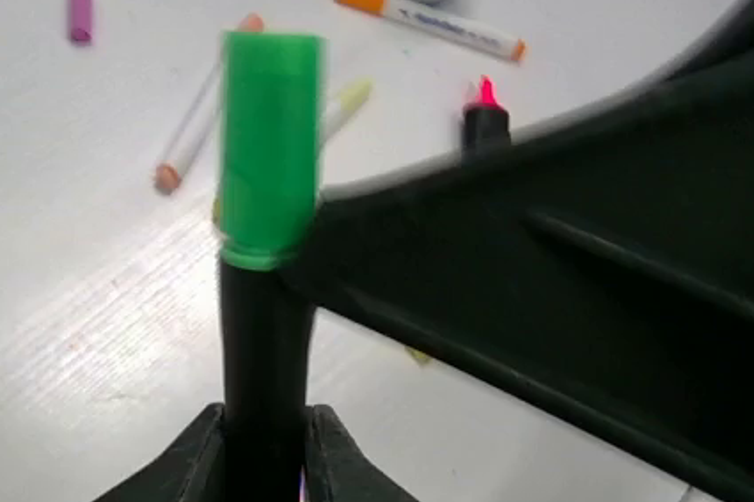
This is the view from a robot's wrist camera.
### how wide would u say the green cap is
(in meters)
0.014

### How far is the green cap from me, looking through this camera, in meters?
0.102

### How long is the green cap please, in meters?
0.034

